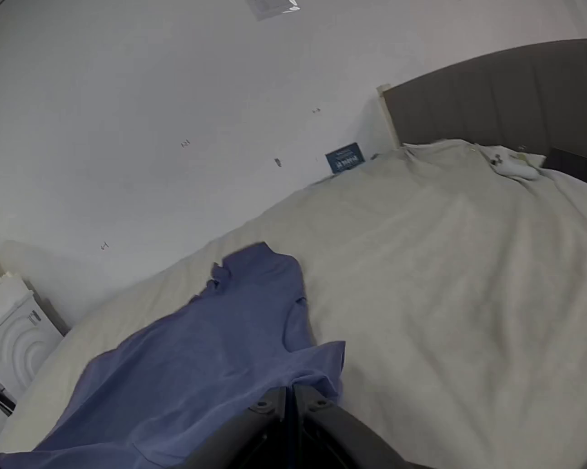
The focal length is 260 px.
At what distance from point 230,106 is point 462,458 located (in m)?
1.314

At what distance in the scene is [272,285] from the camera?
44.5 centimetres

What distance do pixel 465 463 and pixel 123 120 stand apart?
1.491 metres

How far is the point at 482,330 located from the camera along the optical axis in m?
0.209

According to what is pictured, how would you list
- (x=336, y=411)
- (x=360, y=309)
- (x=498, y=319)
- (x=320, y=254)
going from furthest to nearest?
(x=320, y=254)
(x=360, y=309)
(x=498, y=319)
(x=336, y=411)

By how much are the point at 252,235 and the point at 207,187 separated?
0.455 m

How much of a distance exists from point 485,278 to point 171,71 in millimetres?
1373

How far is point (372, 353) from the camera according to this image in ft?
0.834

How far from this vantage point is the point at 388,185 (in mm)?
707

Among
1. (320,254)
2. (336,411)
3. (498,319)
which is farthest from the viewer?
(320,254)

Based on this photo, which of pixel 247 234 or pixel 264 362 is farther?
pixel 247 234

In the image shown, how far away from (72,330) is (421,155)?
1.767m

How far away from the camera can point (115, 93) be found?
0.959 m

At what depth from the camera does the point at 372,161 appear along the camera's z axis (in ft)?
3.550

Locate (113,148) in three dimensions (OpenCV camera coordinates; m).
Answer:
(-0.857, -0.453, 1.028)

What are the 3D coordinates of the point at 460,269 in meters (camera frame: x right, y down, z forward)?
(0.230, 0.041, 0.306)

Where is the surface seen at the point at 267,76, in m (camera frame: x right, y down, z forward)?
(-0.120, -0.751, 1.092)

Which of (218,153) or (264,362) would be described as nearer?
(264,362)

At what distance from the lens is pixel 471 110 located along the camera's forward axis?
0.630 m

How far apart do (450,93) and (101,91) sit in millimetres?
1483

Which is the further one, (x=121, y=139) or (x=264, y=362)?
(x=121, y=139)

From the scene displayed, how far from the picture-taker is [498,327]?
7.91 inches

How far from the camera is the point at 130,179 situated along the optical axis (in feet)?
3.555
